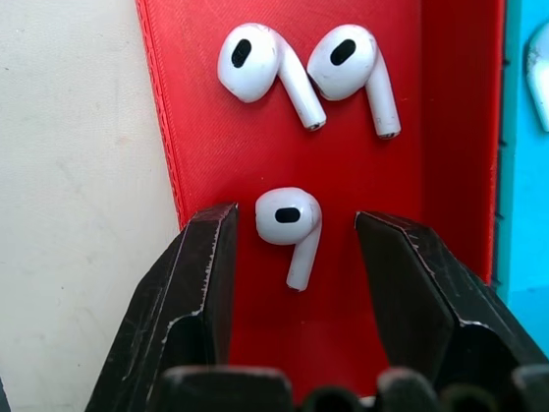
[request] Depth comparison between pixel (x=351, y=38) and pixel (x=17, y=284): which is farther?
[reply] Pixel (x=17, y=284) is the more distant one.
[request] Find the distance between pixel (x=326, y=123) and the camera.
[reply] Around 10.1cm.
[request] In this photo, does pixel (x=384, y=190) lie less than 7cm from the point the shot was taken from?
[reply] nope
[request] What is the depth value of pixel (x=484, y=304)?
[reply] It's roughly 6.6cm from the lens.
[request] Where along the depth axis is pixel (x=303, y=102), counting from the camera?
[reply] It's roughly 9.4cm from the lens.
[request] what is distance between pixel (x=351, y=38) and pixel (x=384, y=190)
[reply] Just about 4.1cm.
